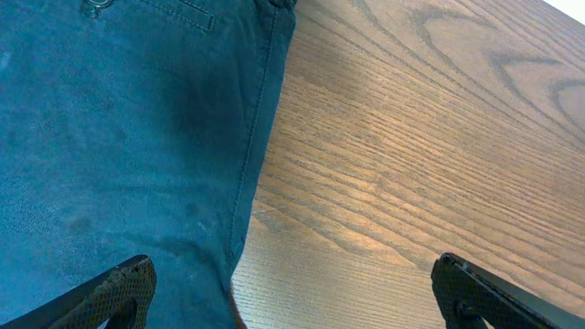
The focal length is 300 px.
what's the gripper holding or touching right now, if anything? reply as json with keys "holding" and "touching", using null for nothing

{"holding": null, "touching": null}

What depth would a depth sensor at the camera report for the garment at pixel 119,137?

18.5 centimetres

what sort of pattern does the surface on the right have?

it has a brown wood grain pattern with darker wavy lines.

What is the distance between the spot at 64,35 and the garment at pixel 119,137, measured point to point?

6.6 centimetres

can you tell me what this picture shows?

a blue denim-like garment lies on a wood-grain surface, with two dark gripper fingers poking in from the bottom corners.

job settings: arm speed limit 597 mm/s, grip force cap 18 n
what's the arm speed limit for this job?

the arm speed limit is 597 mm/s.

